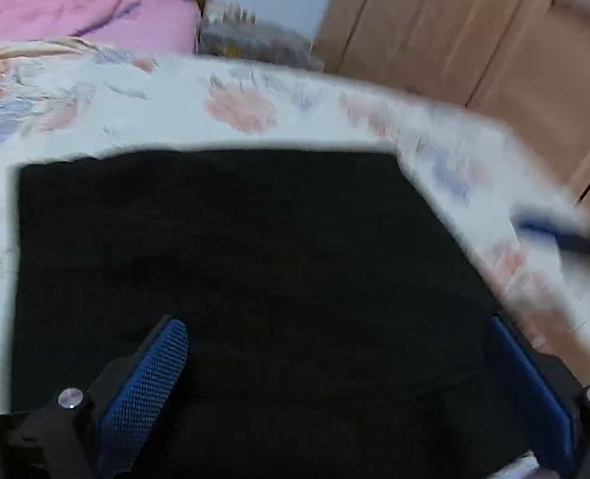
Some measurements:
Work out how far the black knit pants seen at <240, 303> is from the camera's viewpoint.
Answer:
21.4 centimeters
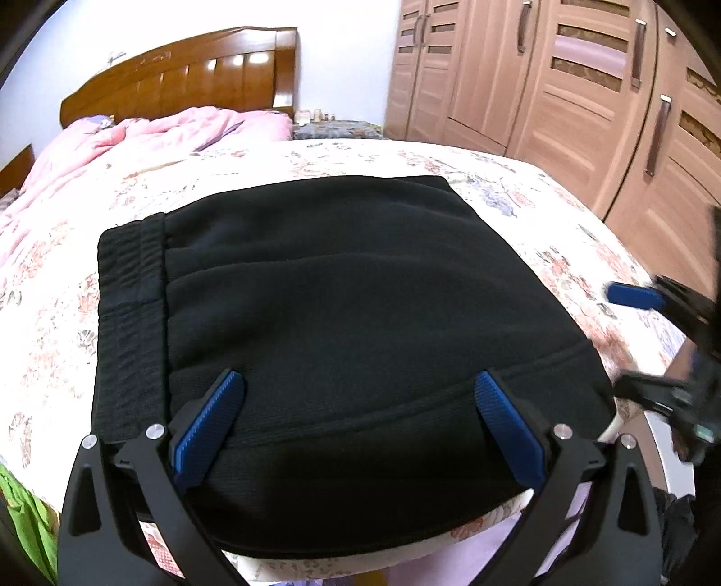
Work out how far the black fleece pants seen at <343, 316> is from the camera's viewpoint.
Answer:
13.2 centimeters
